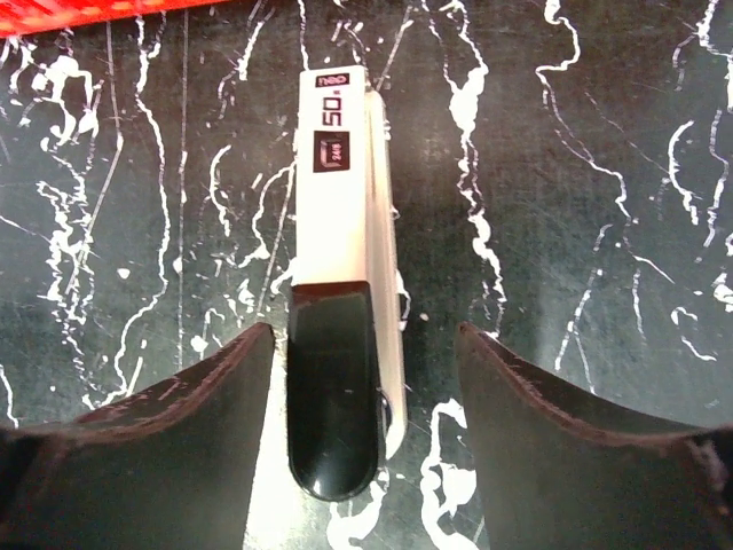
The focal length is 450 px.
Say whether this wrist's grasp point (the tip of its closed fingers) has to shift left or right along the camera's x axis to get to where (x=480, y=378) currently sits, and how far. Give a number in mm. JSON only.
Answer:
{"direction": "right", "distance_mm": 30}

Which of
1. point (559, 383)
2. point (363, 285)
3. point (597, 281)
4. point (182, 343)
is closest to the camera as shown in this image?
point (559, 383)

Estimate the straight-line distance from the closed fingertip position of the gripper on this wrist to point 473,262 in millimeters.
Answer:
61

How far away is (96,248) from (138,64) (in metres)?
0.088

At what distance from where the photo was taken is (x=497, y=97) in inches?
7.25

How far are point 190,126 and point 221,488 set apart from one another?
0.537 feet

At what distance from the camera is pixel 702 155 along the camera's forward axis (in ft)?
0.566

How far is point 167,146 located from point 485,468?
0.186 m

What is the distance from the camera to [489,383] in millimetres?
108

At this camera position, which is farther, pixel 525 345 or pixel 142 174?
pixel 142 174

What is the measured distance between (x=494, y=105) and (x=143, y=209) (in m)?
0.161

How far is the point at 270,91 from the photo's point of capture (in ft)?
0.650

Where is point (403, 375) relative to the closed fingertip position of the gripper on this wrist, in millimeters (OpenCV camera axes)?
(15, 20, 34)

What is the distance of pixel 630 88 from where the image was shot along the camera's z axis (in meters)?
0.177

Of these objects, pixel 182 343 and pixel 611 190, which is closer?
pixel 611 190

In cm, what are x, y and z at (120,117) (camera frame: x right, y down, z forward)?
(-11.7, -7.6, 20.7)

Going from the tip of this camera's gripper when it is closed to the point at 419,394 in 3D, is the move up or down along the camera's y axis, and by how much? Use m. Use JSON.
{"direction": "down", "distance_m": 0.027}

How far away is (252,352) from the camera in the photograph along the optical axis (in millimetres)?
122

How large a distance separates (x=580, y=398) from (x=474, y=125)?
13.2cm

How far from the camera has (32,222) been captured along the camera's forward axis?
211 mm

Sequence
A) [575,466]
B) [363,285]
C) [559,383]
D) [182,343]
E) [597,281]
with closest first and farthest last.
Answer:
[575,466]
[559,383]
[363,285]
[597,281]
[182,343]

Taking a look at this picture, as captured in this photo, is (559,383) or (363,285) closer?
(559,383)

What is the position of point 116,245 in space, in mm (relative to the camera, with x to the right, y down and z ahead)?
(-117, -16, 205)

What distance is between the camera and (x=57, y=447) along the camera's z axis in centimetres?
4.6

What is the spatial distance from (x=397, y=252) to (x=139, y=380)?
129mm

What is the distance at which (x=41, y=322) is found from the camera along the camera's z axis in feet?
0.683

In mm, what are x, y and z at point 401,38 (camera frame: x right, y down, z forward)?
(13, -103, 191)
